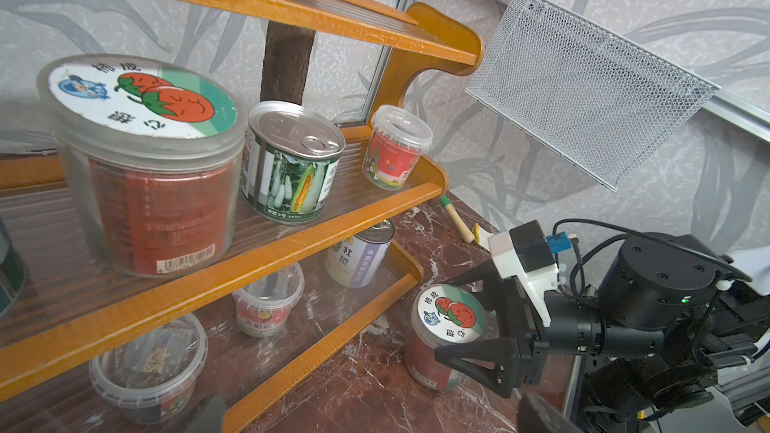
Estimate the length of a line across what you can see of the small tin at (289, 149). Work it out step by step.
Real size ≈ 9.4 cm
Edges: (266, 217), (304, 107)
Apparent size = √((304 − 266)² + (217 − 107)²) = 116 px
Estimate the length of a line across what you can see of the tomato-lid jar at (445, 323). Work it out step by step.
Real size ≈ 11.5 cm
Edges: (417, 380), (462, 290)
Apparent size = √((462 − 417)² + (380 − 290)²) = 101 px
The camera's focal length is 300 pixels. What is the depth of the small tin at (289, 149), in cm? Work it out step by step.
Distance from the camera = focal length × real size / apparent size = 300 × 9.4 / 116 = 24.3 cm
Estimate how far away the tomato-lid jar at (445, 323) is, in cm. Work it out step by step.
Distance from the camera = focal length × real size / apparent size = 300 × 11.5 / 101 = 34.2 cm
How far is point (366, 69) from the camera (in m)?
0.826
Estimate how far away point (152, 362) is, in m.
0.214
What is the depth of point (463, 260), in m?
0.588
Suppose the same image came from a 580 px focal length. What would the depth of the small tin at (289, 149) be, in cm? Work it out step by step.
Distance from the camera = focal length × real size / apparent size = 580 × 9.4 / 116 = 47.0 cm
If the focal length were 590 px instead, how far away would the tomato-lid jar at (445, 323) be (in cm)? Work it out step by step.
Distance from the camera = focal length × real size / apparent size = 590 × 11.5 / 101 = 67.2 cm
